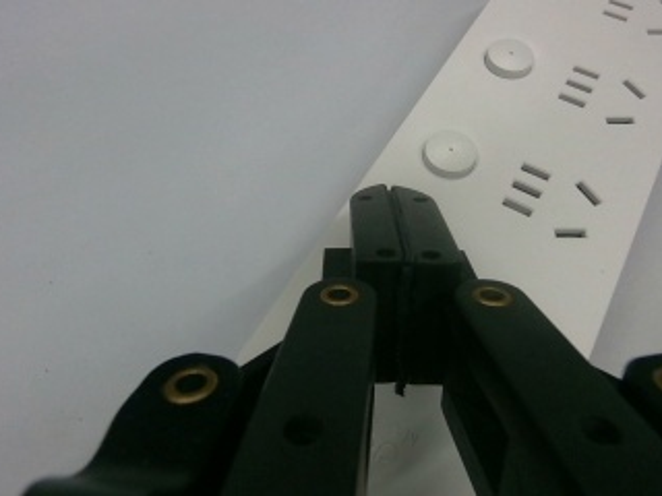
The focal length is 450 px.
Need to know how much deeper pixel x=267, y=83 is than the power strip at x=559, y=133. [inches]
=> 2.3 inches
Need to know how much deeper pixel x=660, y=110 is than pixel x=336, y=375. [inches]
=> 2.6 inches
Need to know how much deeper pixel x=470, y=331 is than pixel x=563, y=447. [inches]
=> 0.8 inches
